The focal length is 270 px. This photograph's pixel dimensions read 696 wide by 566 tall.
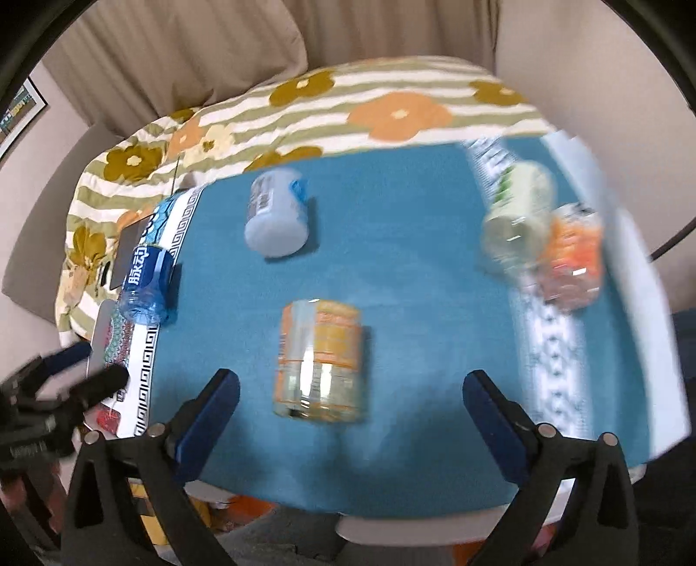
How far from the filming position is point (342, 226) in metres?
0.27

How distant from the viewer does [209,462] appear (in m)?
0.20

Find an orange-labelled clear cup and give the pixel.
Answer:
(321, 361)

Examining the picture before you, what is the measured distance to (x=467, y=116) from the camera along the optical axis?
22.53 inches

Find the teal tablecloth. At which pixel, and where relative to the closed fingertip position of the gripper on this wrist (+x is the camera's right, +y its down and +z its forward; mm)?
(413, 278), offset (56, -52, 106)

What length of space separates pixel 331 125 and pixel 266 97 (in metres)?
0.43

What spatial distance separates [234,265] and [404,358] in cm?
20.9

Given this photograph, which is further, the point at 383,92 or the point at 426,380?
the point at 383,92

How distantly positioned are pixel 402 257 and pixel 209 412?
20.9cm

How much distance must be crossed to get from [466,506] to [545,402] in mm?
108

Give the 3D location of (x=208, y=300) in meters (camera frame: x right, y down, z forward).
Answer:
(-0.159, 0.005, 0.274)

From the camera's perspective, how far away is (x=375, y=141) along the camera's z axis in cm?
59.5

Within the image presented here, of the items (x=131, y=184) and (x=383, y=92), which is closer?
(x=383, y=92)

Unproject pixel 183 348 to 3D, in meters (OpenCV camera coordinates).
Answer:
(-0.187, 0.059, 0.257)

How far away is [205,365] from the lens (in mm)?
244

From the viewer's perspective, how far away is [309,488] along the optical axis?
0.18 m

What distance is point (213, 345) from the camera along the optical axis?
0.25m

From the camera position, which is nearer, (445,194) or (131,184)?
(445,194)

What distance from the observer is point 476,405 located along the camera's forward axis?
95 mm
